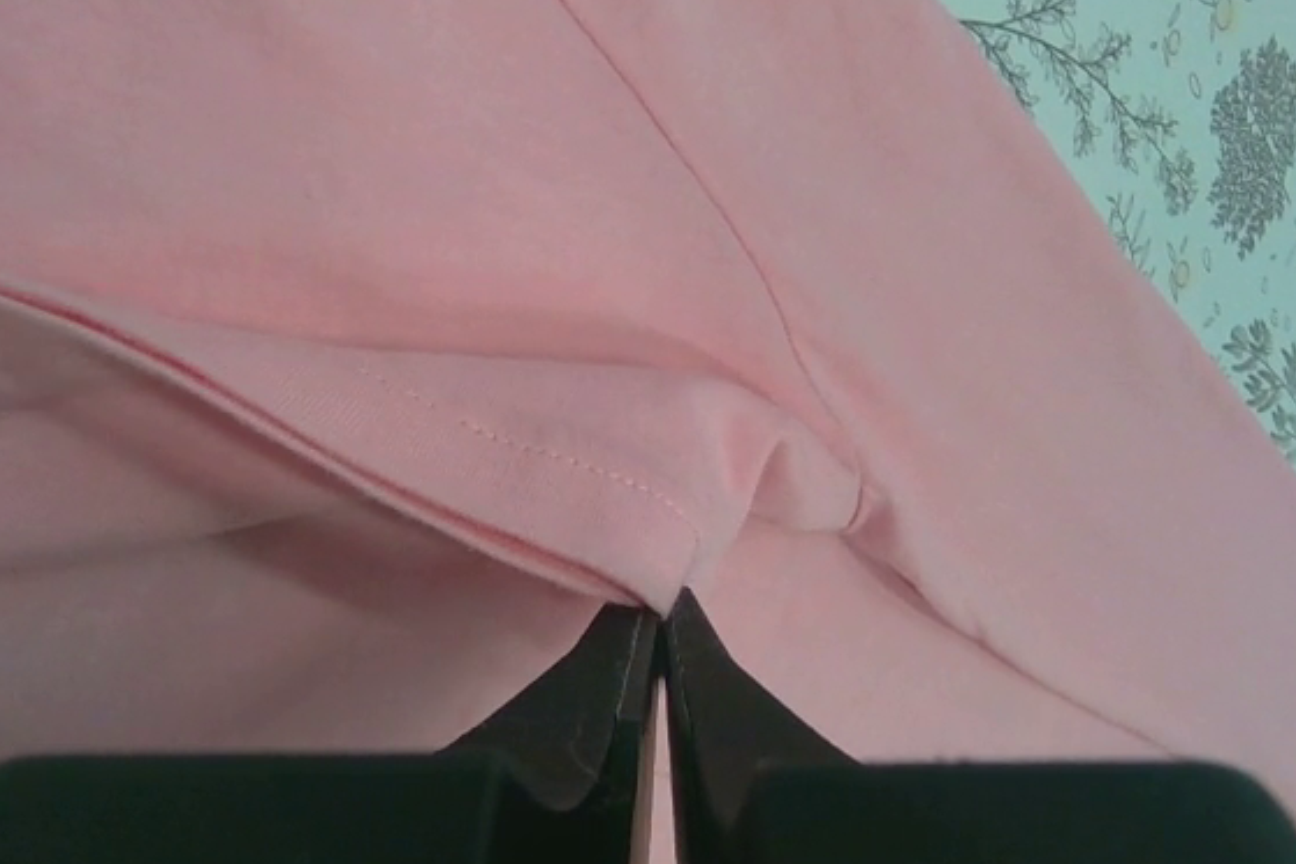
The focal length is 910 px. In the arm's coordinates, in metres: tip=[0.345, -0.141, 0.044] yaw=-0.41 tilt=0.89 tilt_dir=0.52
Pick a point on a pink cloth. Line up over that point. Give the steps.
Pink cloth: pixel (636, 522)
Going straight down, the gripper lands at: (587, 573)
Gap right in the image ≈ 0.000 m
Gap up in the image ≈ 0.013 m
Image right, in the arm's axes = (cos(yaw), sin(yaw)) = (cos(-0.41), sin(-0.41)) = (0.917, -0.399)
Image up, in the arm's axes = (-sin(yaw), cos(yaw)) = (0.399, 0.917)
Move = gap right × image right + gap up × image up = 0.000 × (0.917, -0.399) + 0.013 × (0.399, 0.917) = (0.005, 0.012) m
New position = tip + move = (0.345, -0.141) + (0.005, 0.012) = (0.350, -0.129) m
Length of the move = √(0.005² + 0.012²) = 0.013 m
Lined up before the move (within 0.02 m)? 0.013 < 0.02, so yes
